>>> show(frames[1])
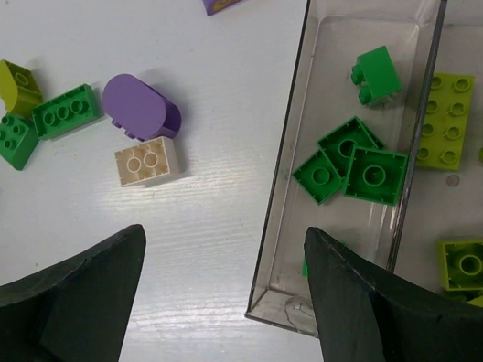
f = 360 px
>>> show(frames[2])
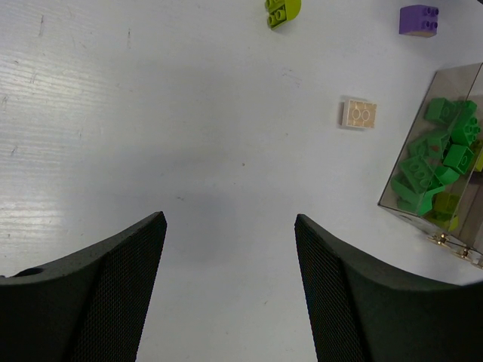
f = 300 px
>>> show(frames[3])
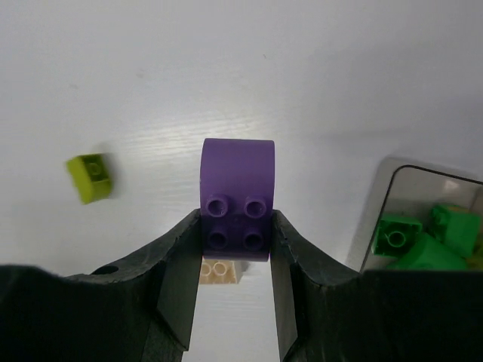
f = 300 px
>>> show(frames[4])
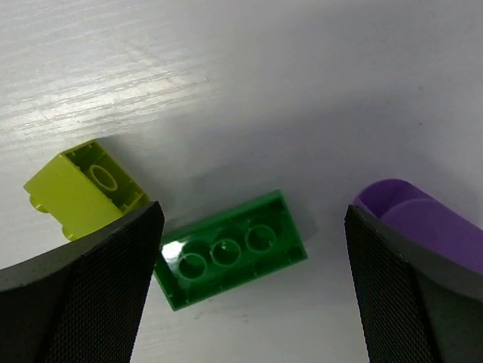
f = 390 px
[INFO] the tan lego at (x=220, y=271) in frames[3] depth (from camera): 27.9 cm
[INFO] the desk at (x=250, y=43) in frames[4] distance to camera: 15.3 cm
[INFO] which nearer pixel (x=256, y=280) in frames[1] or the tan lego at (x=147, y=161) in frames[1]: pixel (x=256, y=280) in frames[1]
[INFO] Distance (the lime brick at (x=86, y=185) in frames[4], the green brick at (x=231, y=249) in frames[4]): 6.5 cm
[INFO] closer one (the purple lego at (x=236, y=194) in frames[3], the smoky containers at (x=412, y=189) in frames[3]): the purple lego
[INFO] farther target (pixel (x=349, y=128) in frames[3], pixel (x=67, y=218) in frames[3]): pixel (x=67, y=218) in frames[3]
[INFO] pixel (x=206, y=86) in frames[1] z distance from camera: 30.8 cm
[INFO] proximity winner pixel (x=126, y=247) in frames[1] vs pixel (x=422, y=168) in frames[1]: pixel (x=126, y=247) in frames[1]
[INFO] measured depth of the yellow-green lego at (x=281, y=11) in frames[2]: 28.2 cm
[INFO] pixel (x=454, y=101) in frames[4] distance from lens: 15.7 cm
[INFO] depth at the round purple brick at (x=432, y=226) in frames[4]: 14.0 cm
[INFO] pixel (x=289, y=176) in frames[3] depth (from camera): 26.8 cm
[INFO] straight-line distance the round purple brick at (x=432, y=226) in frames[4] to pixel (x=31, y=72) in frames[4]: 16.7 cm
